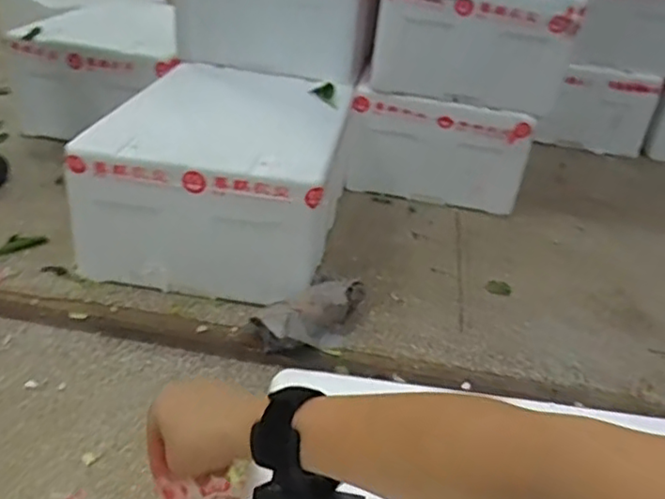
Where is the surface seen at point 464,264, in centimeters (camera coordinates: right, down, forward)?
(28.4, 3.1, 138.8)

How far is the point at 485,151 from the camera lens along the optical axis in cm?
153.6

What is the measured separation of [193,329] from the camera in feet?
3.616

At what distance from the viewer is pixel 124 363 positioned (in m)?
0.993

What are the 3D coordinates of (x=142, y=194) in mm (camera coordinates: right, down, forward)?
(-314, -91, 1065)

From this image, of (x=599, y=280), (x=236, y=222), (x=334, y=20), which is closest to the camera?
(x=236, y=222)

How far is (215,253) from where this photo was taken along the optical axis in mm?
1110

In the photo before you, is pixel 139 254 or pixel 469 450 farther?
pixel 139 254

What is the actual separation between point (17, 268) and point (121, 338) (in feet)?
0.941

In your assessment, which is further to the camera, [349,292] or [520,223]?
[520,223]

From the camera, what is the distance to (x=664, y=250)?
147.2 centimetres

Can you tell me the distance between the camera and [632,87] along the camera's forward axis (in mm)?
1911

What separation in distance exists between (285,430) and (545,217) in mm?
1362

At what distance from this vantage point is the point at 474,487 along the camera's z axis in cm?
31.7

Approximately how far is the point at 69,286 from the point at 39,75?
0.786 metres

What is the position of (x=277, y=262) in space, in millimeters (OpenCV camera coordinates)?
(-94, 22, 1101)

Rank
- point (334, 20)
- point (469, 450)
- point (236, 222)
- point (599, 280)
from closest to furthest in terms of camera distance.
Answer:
1. point (469, 450)
2. point (236, 222)
3. point (599, 280)
4. point (334, 20)

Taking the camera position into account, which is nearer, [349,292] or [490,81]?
[349,292]

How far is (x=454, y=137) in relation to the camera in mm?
1528

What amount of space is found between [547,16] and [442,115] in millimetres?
301

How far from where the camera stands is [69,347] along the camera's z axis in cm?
100.2

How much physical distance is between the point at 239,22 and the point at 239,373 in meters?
0.942

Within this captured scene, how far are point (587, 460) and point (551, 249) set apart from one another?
125.4 cm
